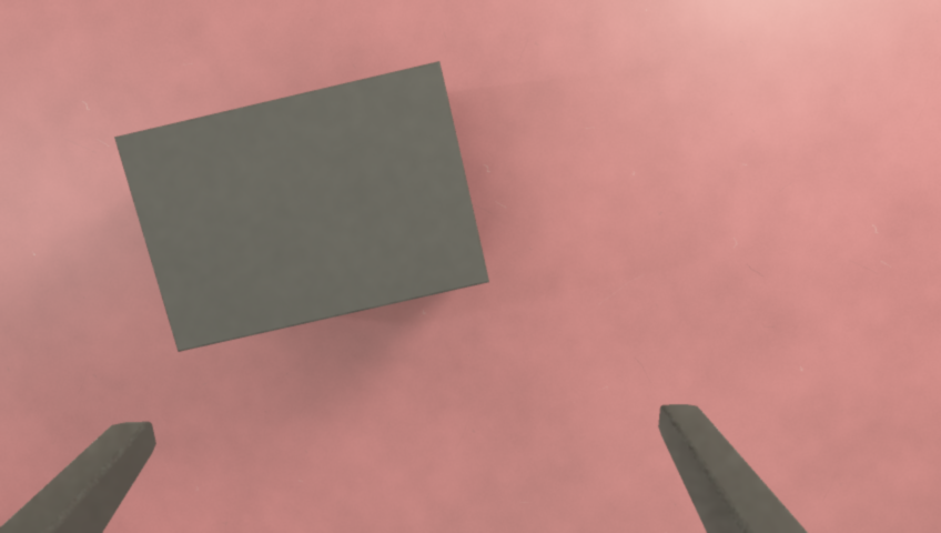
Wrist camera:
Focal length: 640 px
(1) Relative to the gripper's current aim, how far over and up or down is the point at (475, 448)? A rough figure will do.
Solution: That's 1 inch to the right and 5 inches down.
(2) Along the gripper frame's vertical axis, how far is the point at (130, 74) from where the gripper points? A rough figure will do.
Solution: You need 2 inches up.
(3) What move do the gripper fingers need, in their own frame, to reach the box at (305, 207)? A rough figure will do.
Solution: To get to the box: 2 inches to the left, 1 inch up and 4 inches forward.
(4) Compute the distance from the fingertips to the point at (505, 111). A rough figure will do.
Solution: Around 8 inches to the point at (505, 111).
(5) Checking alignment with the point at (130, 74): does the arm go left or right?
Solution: Hmm, left.
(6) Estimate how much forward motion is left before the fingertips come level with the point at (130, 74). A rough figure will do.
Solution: Close to 8 inches.
